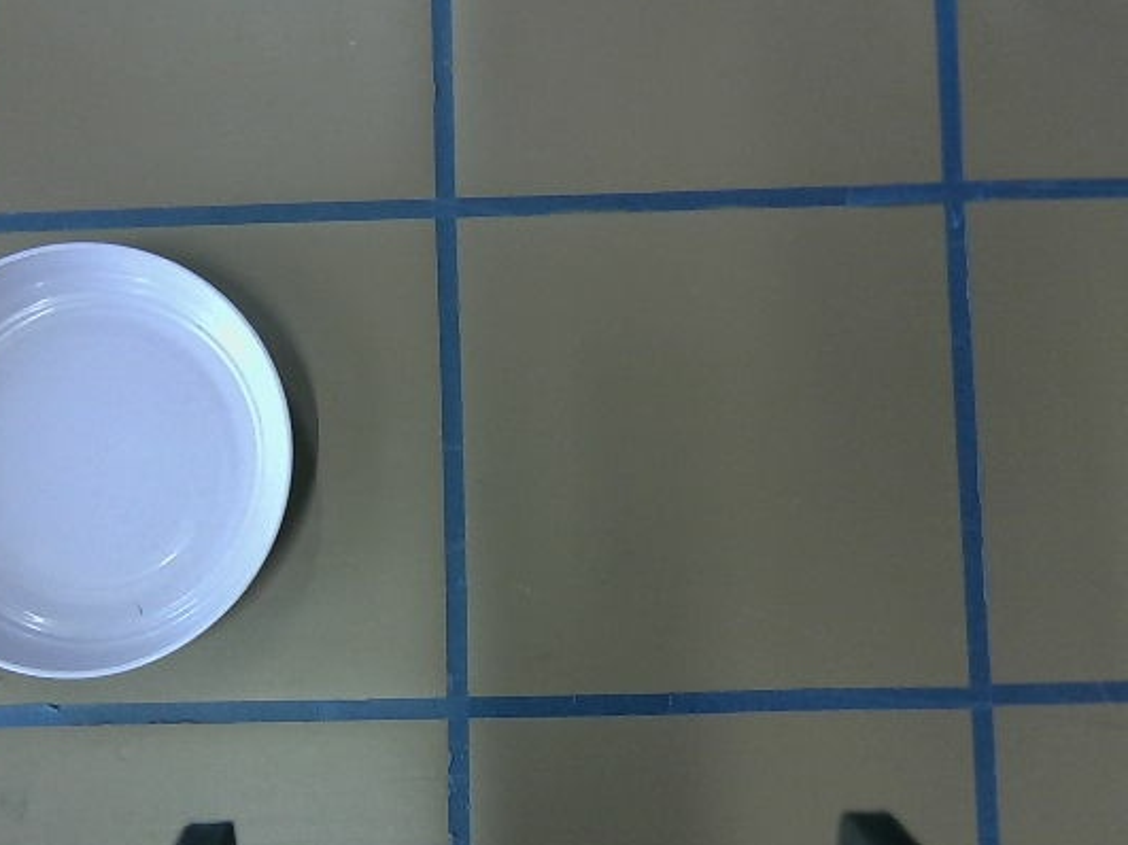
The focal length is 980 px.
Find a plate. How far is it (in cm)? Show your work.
Pixel: (77, 459)
Endpoints: (76, 245), (76, 676)
Apparent size = 676 - 245 = 431 px
Physical size ≈ 19.7 cm
Distance from the camera = focal length · physical size / apparent size = 980 · 19.7 / 431 = 44.8 cm
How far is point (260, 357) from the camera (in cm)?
44.9
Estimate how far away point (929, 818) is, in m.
0.443
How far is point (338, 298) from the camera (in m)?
0.471
